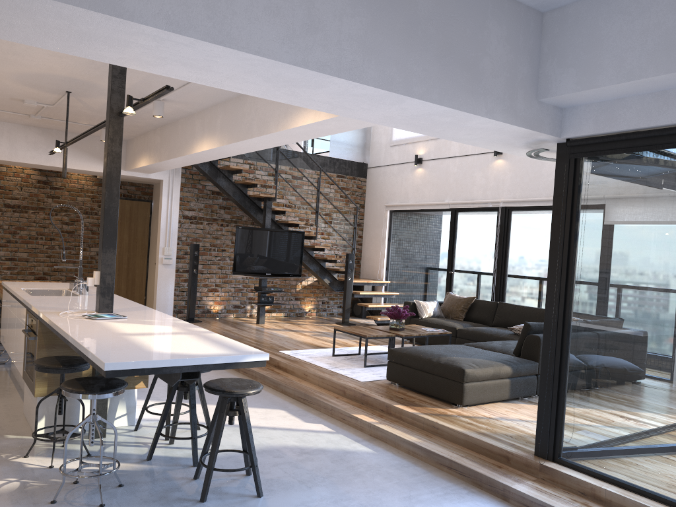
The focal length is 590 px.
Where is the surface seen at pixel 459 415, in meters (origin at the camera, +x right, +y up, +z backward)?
(0.98, -1.23, -4.70)

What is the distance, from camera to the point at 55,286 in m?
5.89

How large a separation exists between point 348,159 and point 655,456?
841cm

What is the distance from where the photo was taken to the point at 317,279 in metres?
10.8

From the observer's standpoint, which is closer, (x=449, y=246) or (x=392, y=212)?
(x=449, y=246)

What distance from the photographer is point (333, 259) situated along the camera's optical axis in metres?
9.87

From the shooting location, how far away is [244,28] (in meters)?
2.39

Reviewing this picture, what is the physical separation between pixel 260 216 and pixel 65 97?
3.88 metres

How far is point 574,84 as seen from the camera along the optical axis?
10.8 ft

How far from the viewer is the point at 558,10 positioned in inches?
134

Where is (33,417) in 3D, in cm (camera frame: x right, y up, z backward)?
(-220, -112, -423)

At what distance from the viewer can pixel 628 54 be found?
3040 millimetres

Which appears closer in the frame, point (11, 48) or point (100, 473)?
point (100, 473)

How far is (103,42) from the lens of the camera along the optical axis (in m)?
2.39

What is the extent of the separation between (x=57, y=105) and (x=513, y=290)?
6385 mm

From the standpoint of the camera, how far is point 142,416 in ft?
15.7

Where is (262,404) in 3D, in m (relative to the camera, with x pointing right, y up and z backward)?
(-0.70, -1.31, -5.39)

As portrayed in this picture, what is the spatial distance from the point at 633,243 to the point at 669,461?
122 cm

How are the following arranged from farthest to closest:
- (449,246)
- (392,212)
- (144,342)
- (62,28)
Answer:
(392,212)
(449,246)
(144,342)
(62,28)

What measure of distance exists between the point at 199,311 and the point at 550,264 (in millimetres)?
6800

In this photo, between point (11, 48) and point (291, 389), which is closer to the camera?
point (11, 48)

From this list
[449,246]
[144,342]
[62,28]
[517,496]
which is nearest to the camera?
[62,28]

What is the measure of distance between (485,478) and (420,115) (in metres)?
2.29
